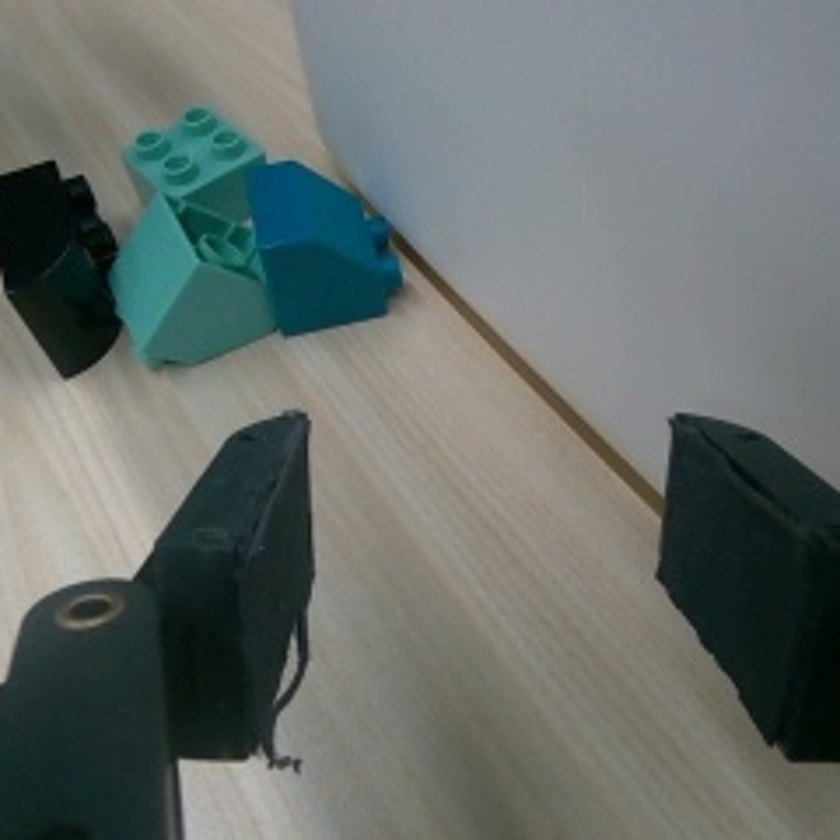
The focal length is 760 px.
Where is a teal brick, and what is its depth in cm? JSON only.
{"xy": [190, 271], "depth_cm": 17.6}
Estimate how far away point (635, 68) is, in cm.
9.8
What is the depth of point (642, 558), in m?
0.162
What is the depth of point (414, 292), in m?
0.210
